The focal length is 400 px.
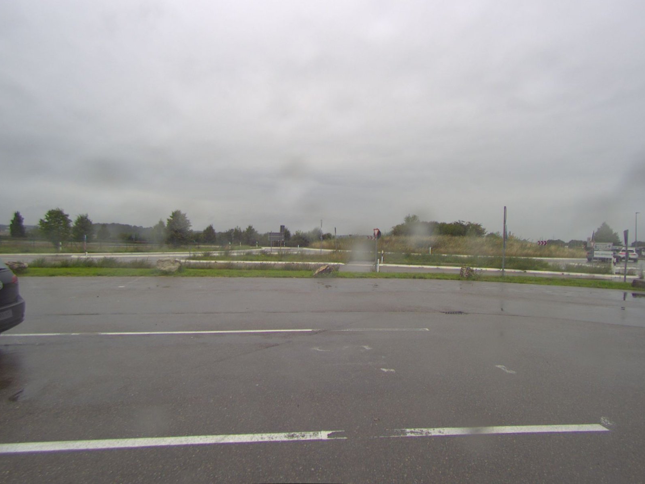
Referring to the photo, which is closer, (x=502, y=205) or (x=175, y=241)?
(x=502, y=205)

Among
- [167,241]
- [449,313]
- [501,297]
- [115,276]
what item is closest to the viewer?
[449,313]

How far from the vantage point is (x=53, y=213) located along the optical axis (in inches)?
1717

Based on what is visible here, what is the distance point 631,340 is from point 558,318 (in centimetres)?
169

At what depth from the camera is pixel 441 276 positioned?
15175mm

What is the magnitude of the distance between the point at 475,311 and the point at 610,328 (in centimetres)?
229

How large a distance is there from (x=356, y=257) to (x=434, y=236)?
24.6 m

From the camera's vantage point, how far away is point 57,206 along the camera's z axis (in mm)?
44077

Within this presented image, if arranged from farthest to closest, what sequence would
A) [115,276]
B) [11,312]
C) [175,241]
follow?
[175,241], [115,276], [11,312]

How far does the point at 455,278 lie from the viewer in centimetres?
1491

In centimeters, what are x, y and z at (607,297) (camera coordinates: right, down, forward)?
(782, 146, 1134)

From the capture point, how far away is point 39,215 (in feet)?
142

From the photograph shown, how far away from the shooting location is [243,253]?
3703 centimetres

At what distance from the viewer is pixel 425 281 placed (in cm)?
1365

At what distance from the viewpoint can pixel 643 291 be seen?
1481cm

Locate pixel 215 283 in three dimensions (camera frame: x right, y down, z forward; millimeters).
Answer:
(-3257, 1202, 11913)

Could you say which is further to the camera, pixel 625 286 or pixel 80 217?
pixel 80 217

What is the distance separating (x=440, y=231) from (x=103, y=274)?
58.5 metres

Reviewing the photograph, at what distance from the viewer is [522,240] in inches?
2072

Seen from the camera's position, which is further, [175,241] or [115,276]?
[175,241]

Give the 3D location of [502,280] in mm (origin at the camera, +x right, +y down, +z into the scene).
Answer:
(6636, 1379, 15039)

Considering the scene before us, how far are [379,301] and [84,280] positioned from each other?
28.5ft

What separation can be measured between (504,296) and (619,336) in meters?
4.02
